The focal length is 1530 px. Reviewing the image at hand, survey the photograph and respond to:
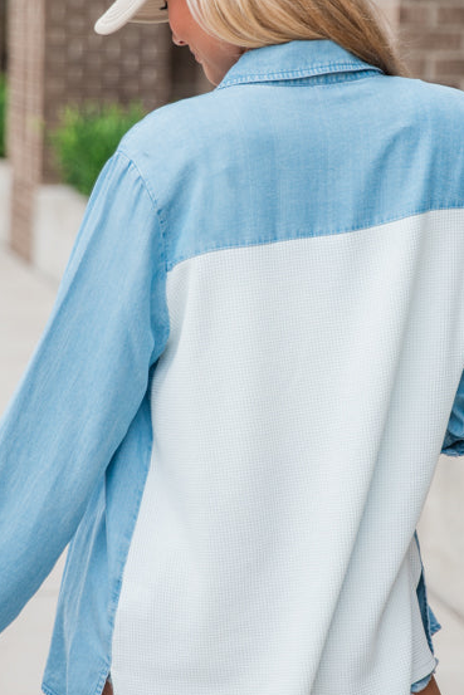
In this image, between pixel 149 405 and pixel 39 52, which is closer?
pixel 149 405

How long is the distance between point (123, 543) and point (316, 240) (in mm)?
431

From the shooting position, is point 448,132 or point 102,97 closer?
point 448,132

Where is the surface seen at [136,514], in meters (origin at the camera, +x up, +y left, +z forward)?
(-0.20, 0.12, 1.86)

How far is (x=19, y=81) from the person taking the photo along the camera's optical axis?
36.5 ft

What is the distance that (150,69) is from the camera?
10902mm

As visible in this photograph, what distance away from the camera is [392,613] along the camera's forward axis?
1.95 m

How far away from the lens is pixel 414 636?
1982 mm

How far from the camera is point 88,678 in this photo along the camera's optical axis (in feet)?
6.23

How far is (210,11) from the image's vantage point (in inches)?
72.2

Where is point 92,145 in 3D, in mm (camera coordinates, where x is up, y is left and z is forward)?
(1264, 872, 9551)

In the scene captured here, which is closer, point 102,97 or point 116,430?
point 116,430

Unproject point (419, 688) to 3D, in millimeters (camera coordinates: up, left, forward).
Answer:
(-440, -242, 1994)

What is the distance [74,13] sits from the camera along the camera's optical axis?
10373 millimetres

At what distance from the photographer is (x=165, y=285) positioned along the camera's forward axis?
1.78 m

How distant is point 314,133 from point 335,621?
1.96ft

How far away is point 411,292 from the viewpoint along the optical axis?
187 cm

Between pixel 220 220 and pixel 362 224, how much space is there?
184 mm

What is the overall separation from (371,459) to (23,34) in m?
9.47

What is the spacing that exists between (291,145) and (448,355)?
344mm

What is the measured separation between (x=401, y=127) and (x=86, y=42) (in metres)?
8.94
